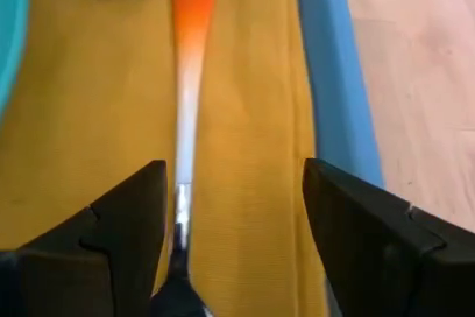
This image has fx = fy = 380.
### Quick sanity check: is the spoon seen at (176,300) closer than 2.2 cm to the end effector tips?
No

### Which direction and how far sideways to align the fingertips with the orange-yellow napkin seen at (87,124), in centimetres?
left 4.8

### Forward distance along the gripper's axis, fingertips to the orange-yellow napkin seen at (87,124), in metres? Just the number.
0.023

